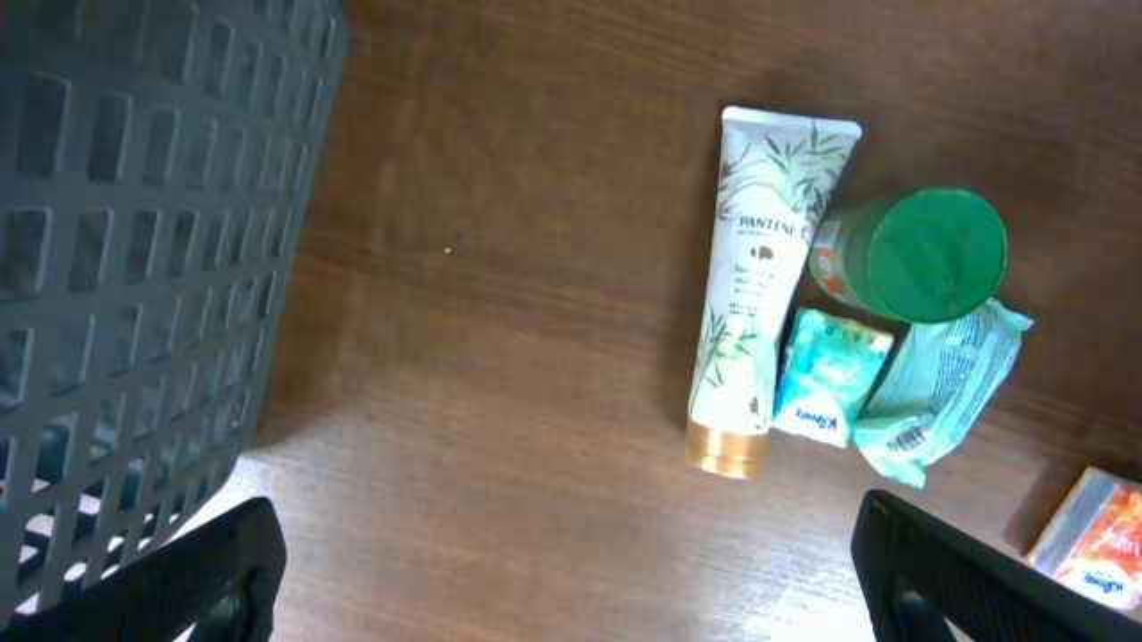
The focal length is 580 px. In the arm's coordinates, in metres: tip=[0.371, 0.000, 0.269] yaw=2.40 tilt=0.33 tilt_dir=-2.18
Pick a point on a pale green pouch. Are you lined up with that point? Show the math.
Pale green pouch: pixel (953, 362)
Where the gripper would land: (591, 317)
Offset right in the picture: about 0.209 m
Offset up in the picture: about -0.019 m
Picture right, in the arm's axes = (cos(yaw), sin(yaw)) = (cos(2.40), sin(2.40)) = (-0.737, 0.675)
Picture up, in the arm's axes = (-sin(yaw), cos(yaw)) = (-0.675, -0.737)
Move = offset right * picture right + offset up * picture up = 0.209 * (-0.737, 0.675) + (-0.019) * (-0.675, -0.737) = (-0.141, 0.155) m
New position = tip + move = (0.371, 0.000) + (-0.141, 0.155) = (0.230, 0.155) m
Length of the move = sqrt((-0.141)^2 + 0.155^2) = 0.210 m
Lined up (within 0.02 m)? 0.210 >= 0.02, so no
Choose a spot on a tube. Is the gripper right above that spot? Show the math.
Tube: pixel (787, 152)
Where the gripper would land: (591, 317)
Offset right in the picture: about 0.110 m
Offset up in the picture: about 0.099 m
Picture right, in the arm's axes = (cos(yaw), sin(yaw)) = (cos(2.40), sin(2.40)) = (-0.737, 0.675)
Picture up, in the arm's axes = (-sin(yaw), cos(yaw)) = (-0.675, -0.737)
Move = offset right * picture right + offset up * picture up = 0.110 * (-0.737, 0.675) + 0.099 * (-0.675, -0.737) = (-0.148, 0.001) m
New position = tip + move = (0.371, 0.000) + (-0.148, 0.001) = (0.223, 0.001) m
Length of the move = sqrt((-0.148)^2 + 0.001^2) = 0.148 m
Lined up (within 0.02 m)? 0.148 >= 0.02, so no
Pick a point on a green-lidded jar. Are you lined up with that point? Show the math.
Green-lidded jar: pixel (910, 252)
Where the gripper would land: (591, 317)
Offset right in the picture: about 0.153 m
Offset up in the picture: about 0.044 m
Picture right, in the arm's axes = (cos(yaw), sin(yaw)) = (cos(2.40), sin(2.40)) = (-0.737, 0.675)
Picture up, in the arm's axes = (-sin(yaw), cos(yaw)) = (-0.675, -0.737)
Move = offset right * picture right + offset up * picture up = 0.153 * (-0.737, 0.675) + 0.044 * (-0.675, -0.737) = (-0.142, 0.071) m
New position = tip + move = (0.371, 0.000) + (-0.142, 0.071) = (0.229, 0.071) m
Length of the move = sqrt((-0.142)^2 + 0.071^2) = 0.159 m
Lined up (within 0.02 m)? 0.159 >= 0.02, so no
